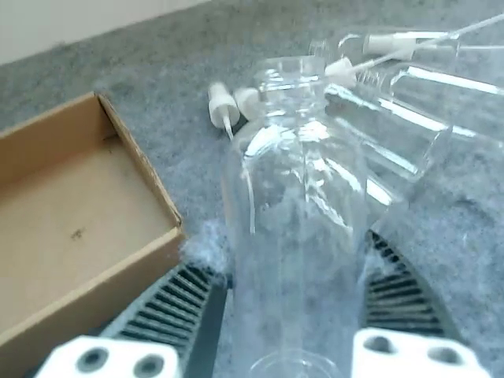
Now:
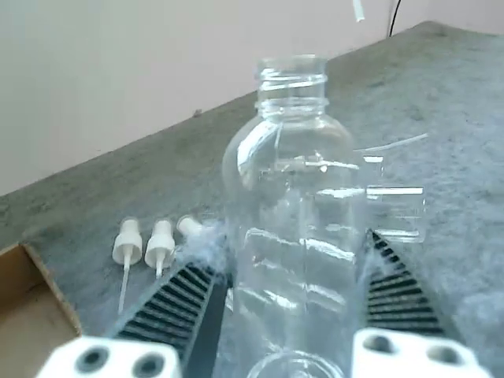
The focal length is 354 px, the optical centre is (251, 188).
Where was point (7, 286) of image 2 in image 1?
[82, 132]
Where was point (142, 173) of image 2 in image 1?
[216, 38]
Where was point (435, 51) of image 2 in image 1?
out of view
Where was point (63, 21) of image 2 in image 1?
out of view
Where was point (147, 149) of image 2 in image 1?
[222, 11]
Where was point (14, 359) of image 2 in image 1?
[91, 202]
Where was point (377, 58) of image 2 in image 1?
out of view
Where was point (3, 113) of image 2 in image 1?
out of view
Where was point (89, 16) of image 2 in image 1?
out of view
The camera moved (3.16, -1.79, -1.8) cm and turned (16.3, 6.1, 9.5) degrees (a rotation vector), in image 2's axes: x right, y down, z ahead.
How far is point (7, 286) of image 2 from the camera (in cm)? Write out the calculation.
In image 1: (82, 132)
Lens distortion: small
Corrected for the turn = (82, 132) rotated by (-16.3, -6.1, -9.5) degrees = (33, 267)
Shift in x = 33 - 7 = 26 px
Pixels from centre = 33 - 251 = -218 px
Depth = (focal length * move right - pixels from centre * move ahead) / shift = (354 * 3.16 - (-218) * (-1.8)) / 26 = (1118.64 - 392.4) / 26 = 726.24 / 26 = 27.9 cm
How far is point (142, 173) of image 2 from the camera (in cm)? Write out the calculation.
In image 1: (216, 38)
Lens distortion: small
Corrected for the turn = (216, 38) rotated by (-16.3, -6.1, -9.5) degrees = (166, 155)
Shift in x = 166 - 142 = 24 px
Pixels from centre = 166 - 251 = -85 px
Depth = (focal length * move right - pixels from centre * move ahead) / shift = (354 * 3.16 - (-85) * (-1.8)) / 24 = (1118.64 - 153) / 24 = 965.64 / 24 = 40.2 cm
